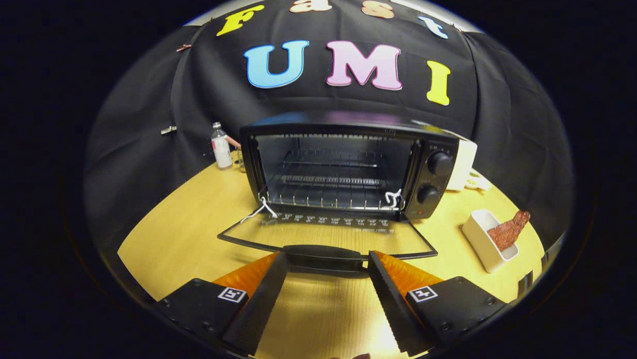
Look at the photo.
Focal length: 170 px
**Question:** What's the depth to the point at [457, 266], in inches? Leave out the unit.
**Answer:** 6.1

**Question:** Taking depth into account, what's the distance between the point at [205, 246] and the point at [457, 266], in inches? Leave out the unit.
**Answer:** 16.0

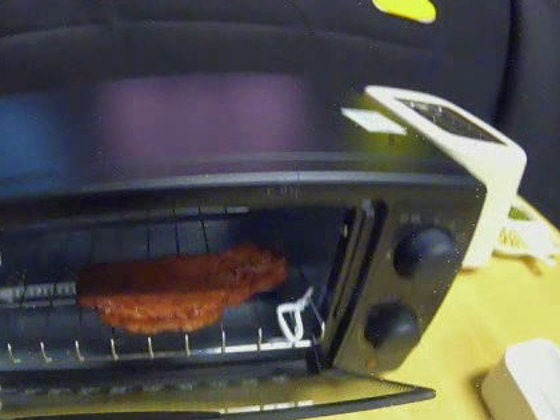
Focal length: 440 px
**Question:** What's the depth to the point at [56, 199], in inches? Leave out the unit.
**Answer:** 6.1

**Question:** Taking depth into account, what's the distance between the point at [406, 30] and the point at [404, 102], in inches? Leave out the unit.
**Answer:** 17.5

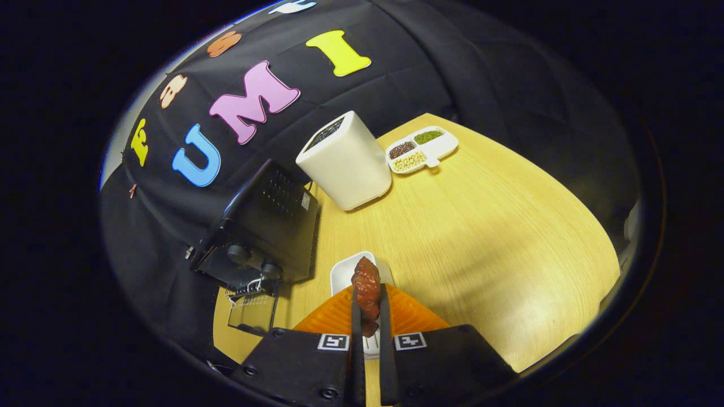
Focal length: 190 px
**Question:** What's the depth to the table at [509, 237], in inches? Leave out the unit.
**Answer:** 6.4

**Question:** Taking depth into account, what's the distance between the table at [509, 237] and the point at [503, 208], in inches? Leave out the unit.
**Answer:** 1.9

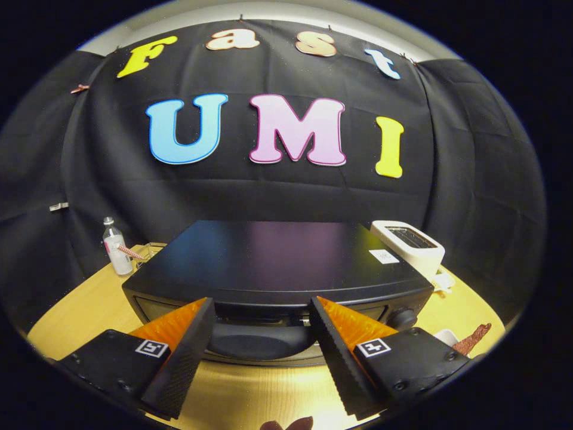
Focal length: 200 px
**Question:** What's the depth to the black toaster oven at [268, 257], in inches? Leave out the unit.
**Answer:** 8.3

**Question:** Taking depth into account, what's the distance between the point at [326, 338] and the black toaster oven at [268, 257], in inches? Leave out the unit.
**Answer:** 5.2

